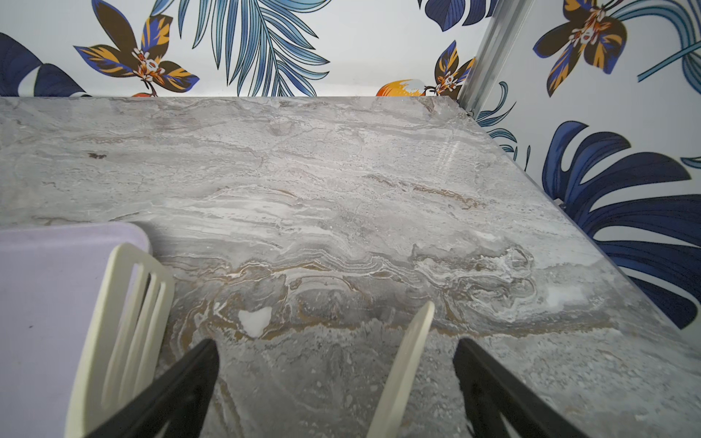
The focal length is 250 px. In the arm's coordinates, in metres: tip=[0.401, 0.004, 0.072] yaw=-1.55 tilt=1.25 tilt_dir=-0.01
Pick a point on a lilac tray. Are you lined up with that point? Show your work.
Lilac tray: pixel (52, 259)
Where the gripper would land if lowered straight down: (340, 393)
Error right in the image ≈ -0.204 m
Error up in the image ≈ 0.068 m
Image right, in the arm's axes = (cos(yaw), sin(yaw)) = (cos(-1.55), sin(-1.55)) = (0.021, -1.000)
Image up, in the arm's axes = (-sin(yaw), cos(yaw)) = (1.000, 0.021)
Move = error right * image right + error up * image up = -0.204 * (0.021, -1.000) + 0.068 * (1.000, 0.021) = (0.064, 0.205) m
New position = tip + move = (0.401, 0.004) + (0.064, 0.205) = (0.465, 0.209) m
Distance to move = sqrt(0.064^2 + 0.205^2) = 0.215 m
Lined up (within 0.02 m)? 0.215 >= 0.02, so no
